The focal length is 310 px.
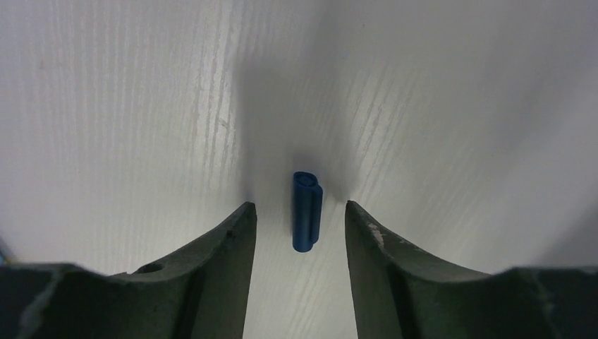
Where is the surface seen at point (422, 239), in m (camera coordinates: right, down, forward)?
(0.065, 0.037, 0.166)

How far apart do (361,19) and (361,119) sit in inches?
1.57

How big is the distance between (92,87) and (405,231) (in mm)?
162

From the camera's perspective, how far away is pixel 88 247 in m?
0.16

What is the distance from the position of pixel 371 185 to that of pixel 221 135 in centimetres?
7.5

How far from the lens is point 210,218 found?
15.7 centimetres

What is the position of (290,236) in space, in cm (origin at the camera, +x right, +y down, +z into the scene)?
(-0.7, 3.5, 16.3)

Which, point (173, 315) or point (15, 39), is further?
point (15, 39)

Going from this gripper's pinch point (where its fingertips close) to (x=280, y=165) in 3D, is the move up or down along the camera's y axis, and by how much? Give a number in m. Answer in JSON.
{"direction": "up", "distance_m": 0.021}

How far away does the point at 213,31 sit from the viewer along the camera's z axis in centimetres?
11.7

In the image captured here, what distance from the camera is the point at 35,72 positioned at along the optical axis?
122 mm

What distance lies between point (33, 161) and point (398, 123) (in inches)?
6.62

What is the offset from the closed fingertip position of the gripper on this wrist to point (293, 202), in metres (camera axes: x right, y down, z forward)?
(-0.003, -0.003, 0.000)

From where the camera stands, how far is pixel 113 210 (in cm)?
15.3

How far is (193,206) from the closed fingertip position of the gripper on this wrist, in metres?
0.05

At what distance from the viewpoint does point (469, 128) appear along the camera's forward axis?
0.14 meters

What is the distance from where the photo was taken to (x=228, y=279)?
9.3cm

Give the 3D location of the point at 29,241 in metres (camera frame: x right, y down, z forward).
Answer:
(-0.146, 0.037, 0.160)

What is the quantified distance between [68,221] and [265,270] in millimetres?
106

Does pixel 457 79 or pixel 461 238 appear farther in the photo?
pixel 461 238

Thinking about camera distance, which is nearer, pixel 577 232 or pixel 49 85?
pixel 49 85

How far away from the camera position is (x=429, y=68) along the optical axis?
0.411 feet

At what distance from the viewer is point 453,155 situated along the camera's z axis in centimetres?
14.4

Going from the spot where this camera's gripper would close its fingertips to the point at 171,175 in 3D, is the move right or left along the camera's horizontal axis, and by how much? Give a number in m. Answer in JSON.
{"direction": "left", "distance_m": 0.061}

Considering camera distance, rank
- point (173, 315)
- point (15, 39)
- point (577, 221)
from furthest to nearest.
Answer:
point (577, 221) > point (15, 39) > point (173, 315)

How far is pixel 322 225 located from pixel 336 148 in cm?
4.4

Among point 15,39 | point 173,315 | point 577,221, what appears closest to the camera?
point 173,315
